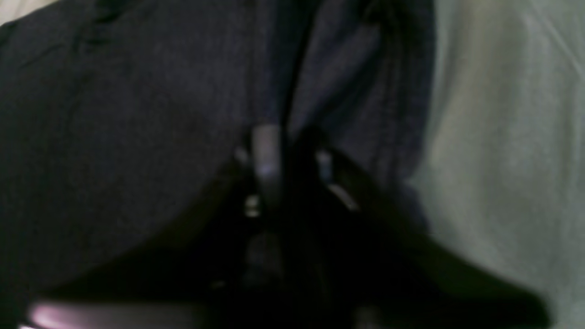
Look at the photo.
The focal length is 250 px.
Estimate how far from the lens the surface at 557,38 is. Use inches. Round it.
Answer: 4
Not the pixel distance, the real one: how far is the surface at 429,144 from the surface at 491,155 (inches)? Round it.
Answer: 1
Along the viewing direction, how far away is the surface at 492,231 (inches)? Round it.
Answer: 4
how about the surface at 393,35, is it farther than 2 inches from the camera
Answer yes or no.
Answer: yes
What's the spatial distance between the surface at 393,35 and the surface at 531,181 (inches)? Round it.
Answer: 3
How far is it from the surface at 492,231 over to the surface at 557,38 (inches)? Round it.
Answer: 3
